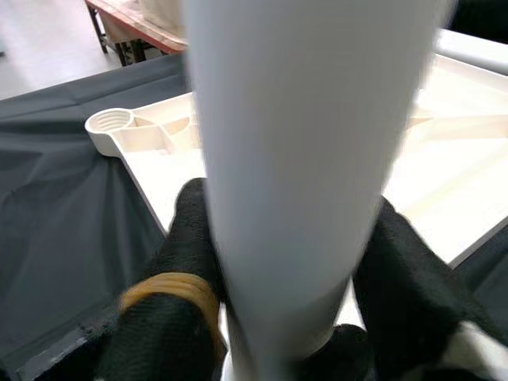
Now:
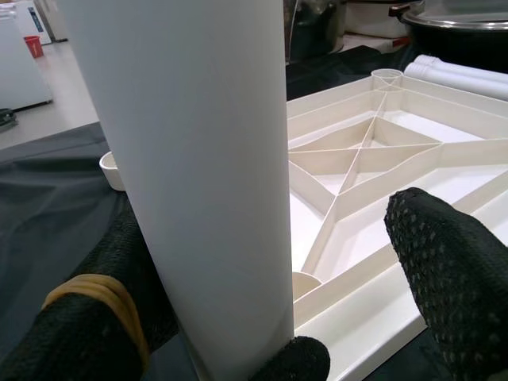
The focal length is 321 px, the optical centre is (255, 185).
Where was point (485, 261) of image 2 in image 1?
on the gripper
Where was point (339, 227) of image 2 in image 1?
hidden
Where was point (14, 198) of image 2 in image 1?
out of view
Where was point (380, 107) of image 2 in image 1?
hidden
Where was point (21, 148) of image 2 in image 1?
out of view
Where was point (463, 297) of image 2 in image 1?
on the gripper
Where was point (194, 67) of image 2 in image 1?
out of view
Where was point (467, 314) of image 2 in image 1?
on the gripper
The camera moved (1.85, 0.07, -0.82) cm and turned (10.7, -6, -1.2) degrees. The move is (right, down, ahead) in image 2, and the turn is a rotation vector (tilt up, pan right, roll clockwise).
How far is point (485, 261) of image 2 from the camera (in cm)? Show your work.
Match in image 1: it moves with the camera, so can't triangulate
Depth by eye ≈ 6.2 cm
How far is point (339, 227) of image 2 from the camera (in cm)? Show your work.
Match in image 1: hidden, so can't triangulate
Depth by eye ≈ 26.6 cm
